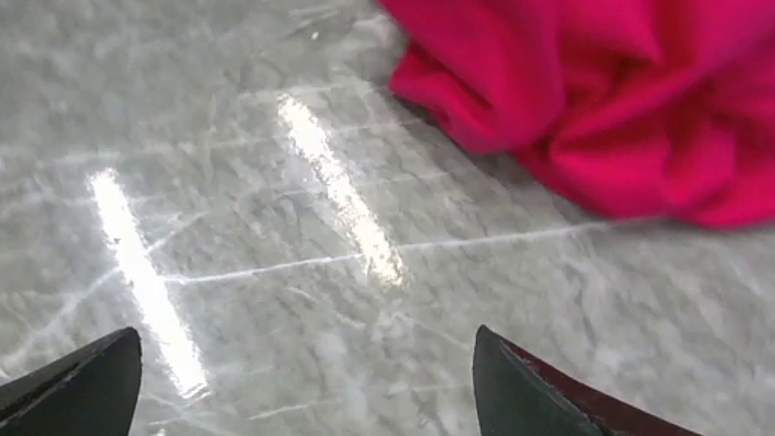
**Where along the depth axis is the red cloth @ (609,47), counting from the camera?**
25.8 cm

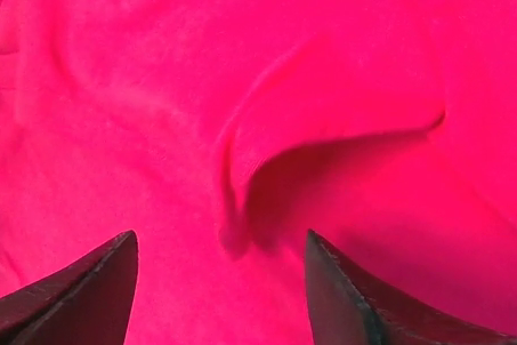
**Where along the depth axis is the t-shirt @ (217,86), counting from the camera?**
17.0 cm

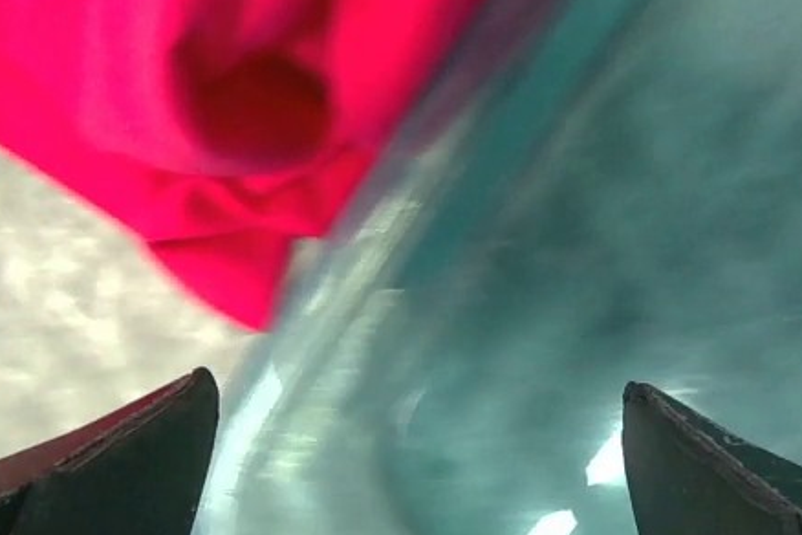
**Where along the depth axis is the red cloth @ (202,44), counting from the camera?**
15.5 cm

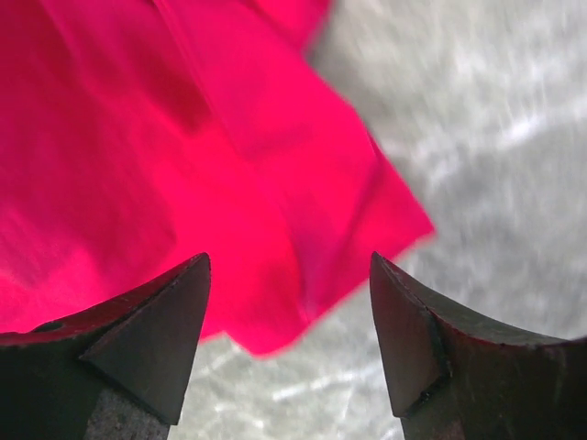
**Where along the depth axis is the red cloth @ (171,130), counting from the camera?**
18.8 cm

